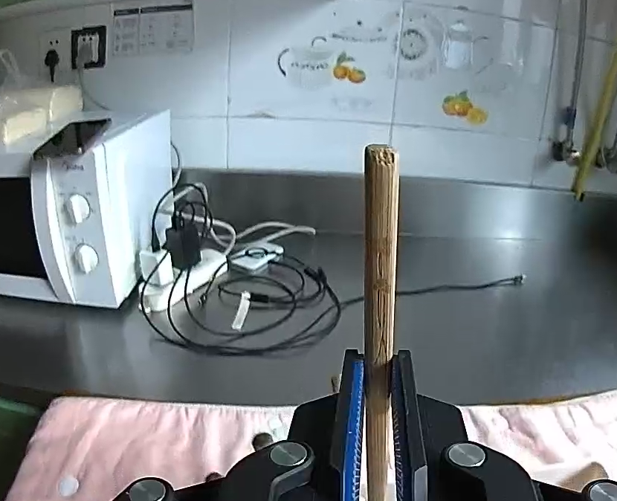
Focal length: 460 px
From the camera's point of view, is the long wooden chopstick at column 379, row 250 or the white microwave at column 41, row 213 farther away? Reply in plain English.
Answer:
Comparing the long wooden chopstick at column 379, row 250 and the white microwave at column 41, row 213, the more distant object is the white microwave.
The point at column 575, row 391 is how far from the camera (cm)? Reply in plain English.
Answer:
The range from the camera to the point at column 575, row 391 is 50.7 centimetres.
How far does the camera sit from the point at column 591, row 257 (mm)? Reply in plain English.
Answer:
The point at column 591, row 257 has a depth from the camera of 881 millimetres.
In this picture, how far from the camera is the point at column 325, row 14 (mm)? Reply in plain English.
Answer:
The range from the camera to the point at column 325, row 14 is 796 millimetres.
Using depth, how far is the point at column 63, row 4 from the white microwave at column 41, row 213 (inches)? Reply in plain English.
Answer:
Straight-line distance, the point at column 63, row 4 to the white microwave at column 41, row 213: 16.1 inches.
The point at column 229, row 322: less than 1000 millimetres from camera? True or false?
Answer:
true
